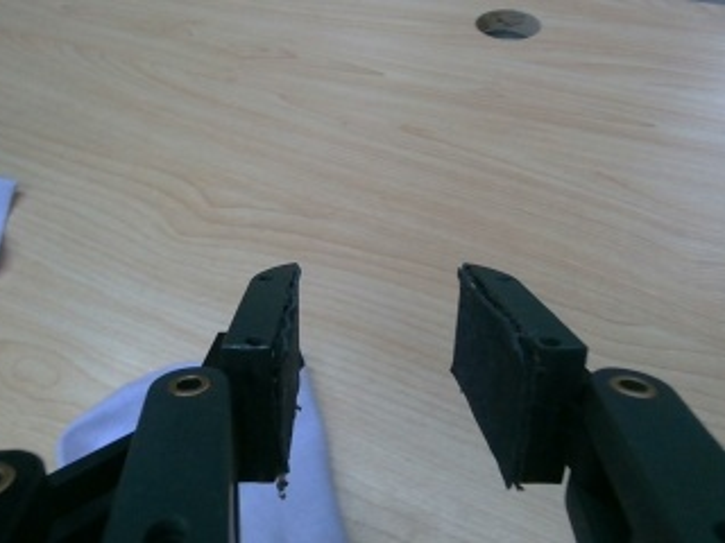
which one is more distant the spot at pixel (531, 331) or the cloth seen at (304, 476)
Answer:
the cloth seen at (304, 476)
What's the spatial distance between the cloth seen at (304, 476) and the spot at pixel (531, 331)?
Answer:
about 13.1cm
i need the depth for the spot at pixel (399, 478)
Answer:
about 17.9cm
I'd like the distance from the camera to the spot at pixel (16, 286).
Answer:
about 23.8cm
How far are the spot at pixel (399, 478) and the spot at pixel (601, 358) from each other?
Answer:
about 9.8cm
How far is the spot at pixel (123, 397) located from the spot at pixel (481, 521)?
Answer:
about 14.1cm
